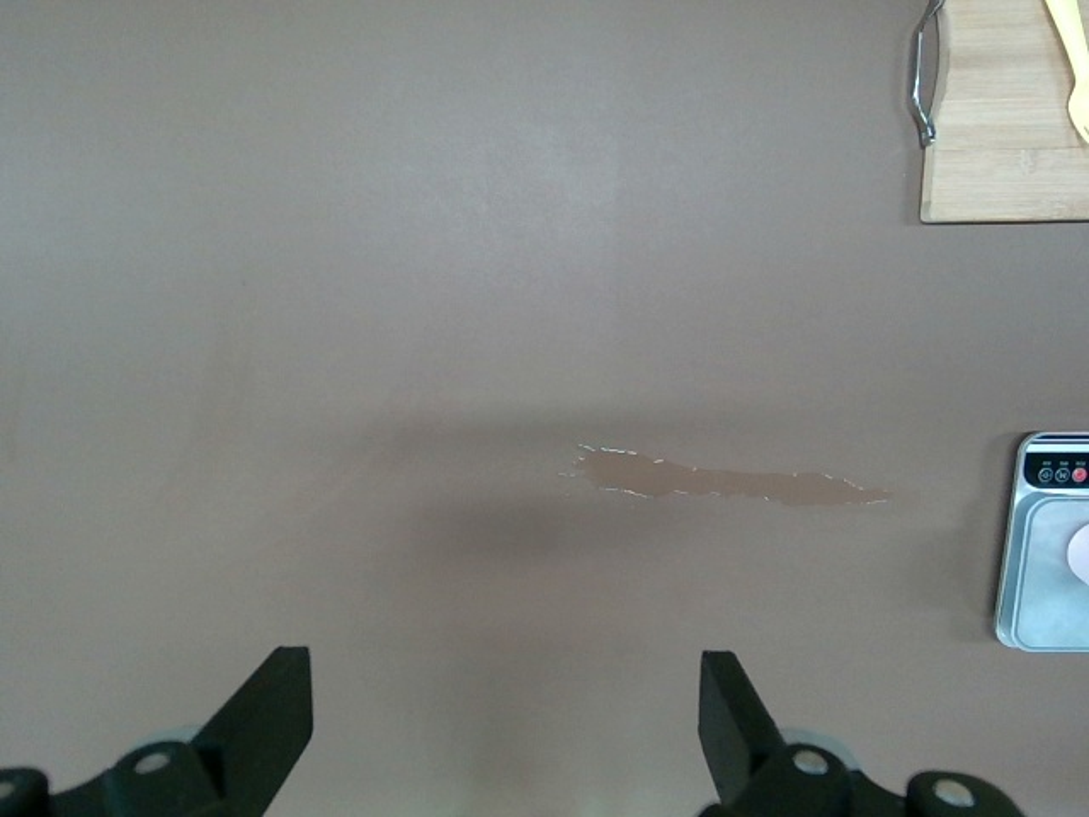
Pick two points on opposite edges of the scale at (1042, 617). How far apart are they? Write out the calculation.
True size ≈ 19.7 cm
Opposite edges: (1042, 433), (1042, 651)
Apparent size = 651 - 433 = 218 px
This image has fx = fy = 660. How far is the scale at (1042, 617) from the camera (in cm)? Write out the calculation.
Distance = focal length · true size / apparent size = 660 · 19.7 / 218 = 59.6 cm
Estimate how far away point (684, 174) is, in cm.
53.8
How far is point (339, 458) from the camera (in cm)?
58.9
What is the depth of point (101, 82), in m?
0.528
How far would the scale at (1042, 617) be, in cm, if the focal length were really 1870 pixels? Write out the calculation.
Distance = focal length · true size / apparent size = 1870 · 19.7 / 218 = 169.0 cm
